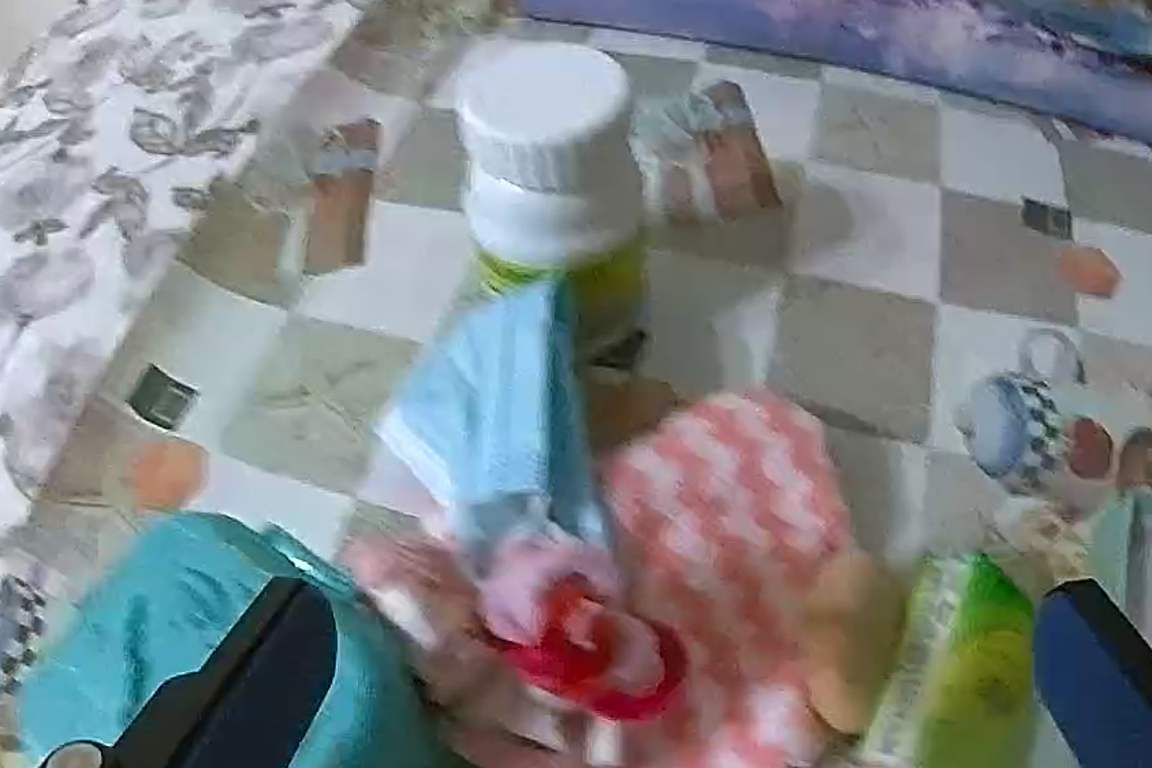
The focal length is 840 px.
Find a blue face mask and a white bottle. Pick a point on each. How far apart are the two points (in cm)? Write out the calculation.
Blue face mask: at (488, 417), depth ≈ 22.6 cm
White bottle: at (556, 189), depth ≈ 23.7 cm
Gap across the image ≈ 6.7 cm
Depth gap = 23.7 - 22.6 = 1.1 cm
Straight-line distance = sqrt(gap across the image^2 + depth gap^2) = sqrt(6.7^2 + 1.1^2) = 6.8 cm
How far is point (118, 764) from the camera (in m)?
0.061
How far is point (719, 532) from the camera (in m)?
0.237
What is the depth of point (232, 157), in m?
0.371
